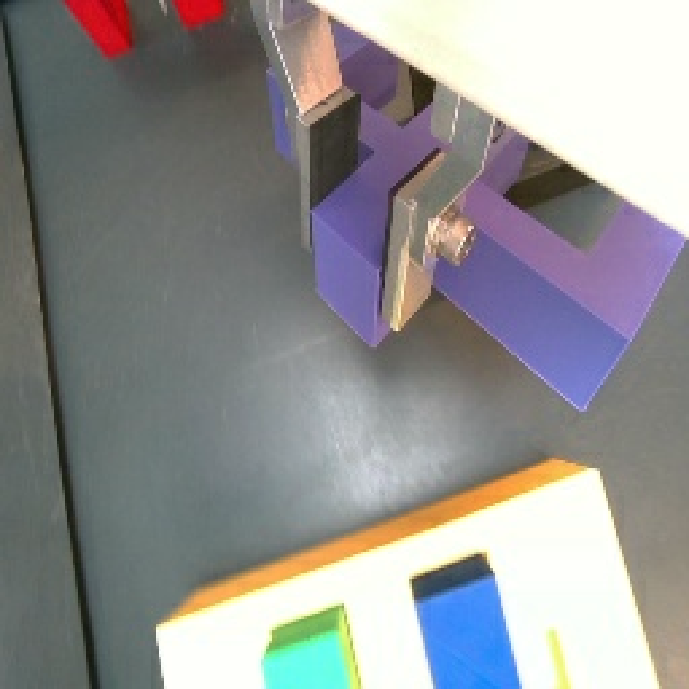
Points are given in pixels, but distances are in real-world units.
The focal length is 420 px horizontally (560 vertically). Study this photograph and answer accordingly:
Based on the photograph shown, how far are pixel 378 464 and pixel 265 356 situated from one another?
0.09 metres

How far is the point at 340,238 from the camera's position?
0.477 feet

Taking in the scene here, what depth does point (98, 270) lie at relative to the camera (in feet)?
0.97

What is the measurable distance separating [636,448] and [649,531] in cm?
3.7

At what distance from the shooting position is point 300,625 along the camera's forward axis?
202 millimetres

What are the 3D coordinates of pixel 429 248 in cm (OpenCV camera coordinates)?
(2.6, -2.1, 12.0)

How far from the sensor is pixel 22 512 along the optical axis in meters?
0.26

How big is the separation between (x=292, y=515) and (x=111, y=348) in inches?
5.98

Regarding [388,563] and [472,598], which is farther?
[388,563]

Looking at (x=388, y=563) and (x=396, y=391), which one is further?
(x=396, y=391)

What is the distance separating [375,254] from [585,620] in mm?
169

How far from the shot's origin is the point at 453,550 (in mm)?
207

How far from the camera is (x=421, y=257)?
0.12 metres

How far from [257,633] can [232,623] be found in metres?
0.01

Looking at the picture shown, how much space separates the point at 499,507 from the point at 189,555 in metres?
0.19

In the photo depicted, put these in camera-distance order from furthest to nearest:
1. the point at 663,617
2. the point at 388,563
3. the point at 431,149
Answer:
the point at 663,617
the point at 388,563
the point at 431,149

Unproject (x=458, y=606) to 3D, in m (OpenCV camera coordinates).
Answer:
(0.052, 0.083, 0.179)

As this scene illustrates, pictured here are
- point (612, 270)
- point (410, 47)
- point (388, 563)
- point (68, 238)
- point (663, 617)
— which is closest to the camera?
point (410, 47)

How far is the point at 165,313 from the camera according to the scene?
28.9cm

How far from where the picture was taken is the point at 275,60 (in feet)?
0.43

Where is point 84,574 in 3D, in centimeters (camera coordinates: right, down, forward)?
(-16.8, 11.4, 27.8)

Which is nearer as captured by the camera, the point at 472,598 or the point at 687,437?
the point at 472,598

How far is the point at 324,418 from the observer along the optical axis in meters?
0.27
